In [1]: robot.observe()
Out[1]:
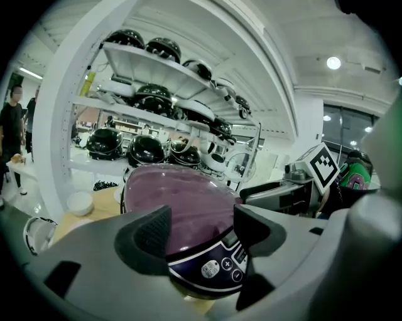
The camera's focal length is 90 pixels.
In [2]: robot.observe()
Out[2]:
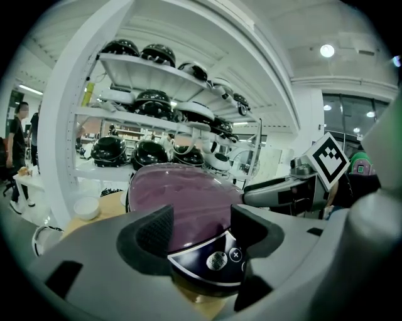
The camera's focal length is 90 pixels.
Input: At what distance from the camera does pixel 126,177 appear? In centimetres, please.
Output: 57.1 centimetres.
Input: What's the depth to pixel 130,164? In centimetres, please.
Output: 74.7 centimetres.
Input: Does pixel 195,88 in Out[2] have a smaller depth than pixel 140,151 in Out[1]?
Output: Nope.
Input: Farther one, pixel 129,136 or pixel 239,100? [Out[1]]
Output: Pixel 129,136.
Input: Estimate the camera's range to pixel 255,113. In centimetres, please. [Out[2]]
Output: 275.8 centimetres.
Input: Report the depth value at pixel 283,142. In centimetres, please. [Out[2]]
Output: 322.1 centimetres.
